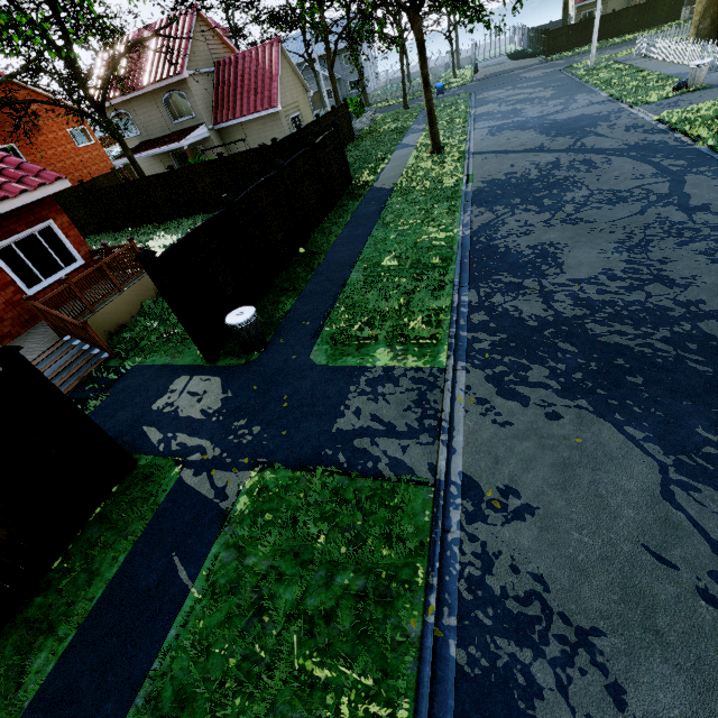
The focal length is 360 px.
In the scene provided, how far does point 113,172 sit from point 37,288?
26.3m

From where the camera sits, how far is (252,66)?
24.2 meters

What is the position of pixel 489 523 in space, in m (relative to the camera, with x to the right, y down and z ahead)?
(1.53, 1.93, 4.21)

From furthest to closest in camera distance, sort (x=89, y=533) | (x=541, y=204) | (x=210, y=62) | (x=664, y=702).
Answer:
(x=210, y=62) > (x=541, y=204) > (x=89, y=533) > (x=664, y=702)

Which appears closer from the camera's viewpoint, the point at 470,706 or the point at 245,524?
the point at 470,706

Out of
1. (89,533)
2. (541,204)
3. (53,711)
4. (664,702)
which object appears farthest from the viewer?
(541,204)

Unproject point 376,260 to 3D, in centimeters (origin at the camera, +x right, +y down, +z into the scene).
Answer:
(49, -277, 1012)

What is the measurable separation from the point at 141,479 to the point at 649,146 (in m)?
17.1

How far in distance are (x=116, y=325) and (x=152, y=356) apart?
2658 millimetres

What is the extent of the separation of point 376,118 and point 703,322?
1401 inches

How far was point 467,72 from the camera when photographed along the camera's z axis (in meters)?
46.0

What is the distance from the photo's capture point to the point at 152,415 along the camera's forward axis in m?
7.01

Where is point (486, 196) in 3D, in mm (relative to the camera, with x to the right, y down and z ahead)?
(4287, -5458, 12086)

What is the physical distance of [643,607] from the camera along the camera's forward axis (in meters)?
3.32

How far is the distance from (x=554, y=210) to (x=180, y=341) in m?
10.7

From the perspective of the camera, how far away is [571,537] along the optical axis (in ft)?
12.7

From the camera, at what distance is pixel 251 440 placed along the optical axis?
5.97 meters

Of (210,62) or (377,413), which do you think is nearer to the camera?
(377,413)

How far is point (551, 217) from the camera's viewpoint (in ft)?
32.0

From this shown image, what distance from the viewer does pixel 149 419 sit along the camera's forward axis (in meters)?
6.95

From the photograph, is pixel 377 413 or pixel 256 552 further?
pixel 377 413

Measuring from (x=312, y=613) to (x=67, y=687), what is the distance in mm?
2734

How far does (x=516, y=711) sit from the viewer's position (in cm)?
302
